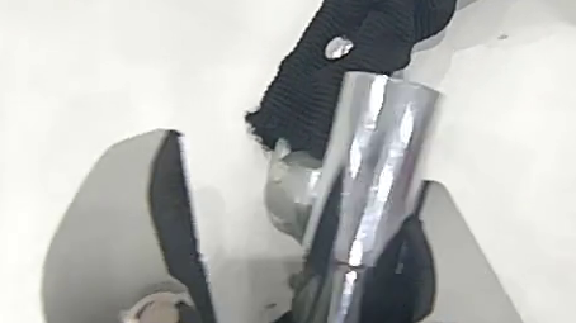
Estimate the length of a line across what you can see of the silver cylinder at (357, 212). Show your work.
Real span ~ 1.6 cm
Endpoints: (313, 201), (402, 224)
Span in the image = sqrt((402 - 313)**2 + (224 - 201)**2) = 92 px
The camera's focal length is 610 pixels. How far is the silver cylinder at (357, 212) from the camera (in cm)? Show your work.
Distance from the camera = focal length * real span / span in the image = 610 * 1.6 / 92 = 10.6 cm
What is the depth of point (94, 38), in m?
0.142
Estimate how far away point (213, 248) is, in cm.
13.1
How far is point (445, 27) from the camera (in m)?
0.139
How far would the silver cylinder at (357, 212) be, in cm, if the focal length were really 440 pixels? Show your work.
Distance from the camera = focal length * real span / span in the image = 440 * 1.6 / 92 = 7.7 cm
